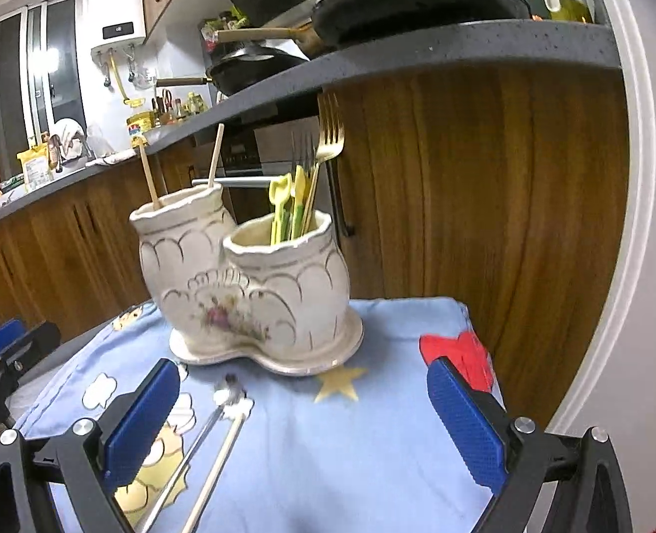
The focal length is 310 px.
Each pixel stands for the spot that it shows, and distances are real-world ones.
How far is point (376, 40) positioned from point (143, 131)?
153.6 cm

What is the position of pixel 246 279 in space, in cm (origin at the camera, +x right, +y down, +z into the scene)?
(-5.4, 0.8, 19.8)

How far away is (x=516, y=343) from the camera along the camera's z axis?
1.145 feet

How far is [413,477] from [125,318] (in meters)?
0.38

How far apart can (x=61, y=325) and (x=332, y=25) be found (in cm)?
147.8

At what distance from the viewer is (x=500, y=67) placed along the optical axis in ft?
0.77

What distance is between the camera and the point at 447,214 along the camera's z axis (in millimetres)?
369

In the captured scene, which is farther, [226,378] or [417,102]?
[417,102]

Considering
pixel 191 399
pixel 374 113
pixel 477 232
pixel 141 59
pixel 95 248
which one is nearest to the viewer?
pixel 191 399

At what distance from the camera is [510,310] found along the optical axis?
34.4 centimetres

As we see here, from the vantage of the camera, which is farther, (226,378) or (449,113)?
(449,113)

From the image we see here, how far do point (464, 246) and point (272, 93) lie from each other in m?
0.39

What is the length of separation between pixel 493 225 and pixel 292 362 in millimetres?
274

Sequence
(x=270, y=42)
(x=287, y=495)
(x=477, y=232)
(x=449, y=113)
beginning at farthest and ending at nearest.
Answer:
(x=270, y=42)
(x=477, y=232)
(x=449, y=113)
(x=287, y=495)

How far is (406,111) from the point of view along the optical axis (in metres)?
0.34

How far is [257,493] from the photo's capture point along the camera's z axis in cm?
14.7

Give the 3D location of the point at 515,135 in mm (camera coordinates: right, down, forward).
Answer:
(202, -139, 261)

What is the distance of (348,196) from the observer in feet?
1.59

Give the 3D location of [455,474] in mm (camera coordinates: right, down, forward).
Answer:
(80, 122, 141)

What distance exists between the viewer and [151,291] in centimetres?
22.0

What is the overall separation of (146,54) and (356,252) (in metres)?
1.89

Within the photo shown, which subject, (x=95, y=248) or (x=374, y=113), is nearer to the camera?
(x=374, y=113)

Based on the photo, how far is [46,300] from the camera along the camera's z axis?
90.4 centimetres
